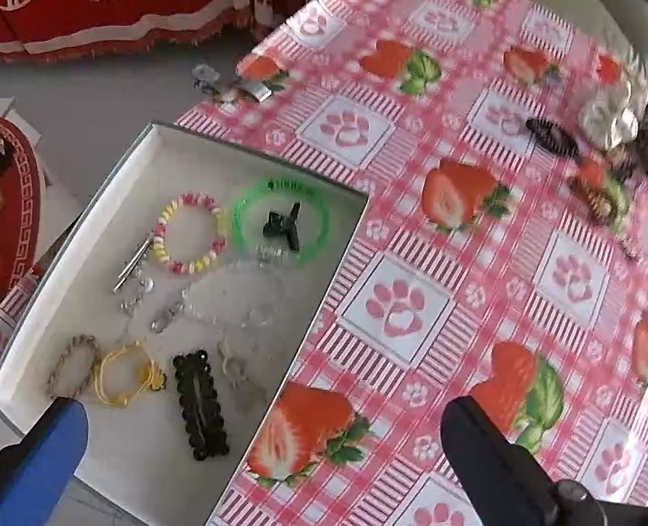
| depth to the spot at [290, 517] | 0.265 m |
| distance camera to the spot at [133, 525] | 0.704 m |
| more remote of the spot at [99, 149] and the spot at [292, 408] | the spot at [99, 149] |
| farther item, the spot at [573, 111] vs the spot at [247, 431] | the spot at [573, 111] |
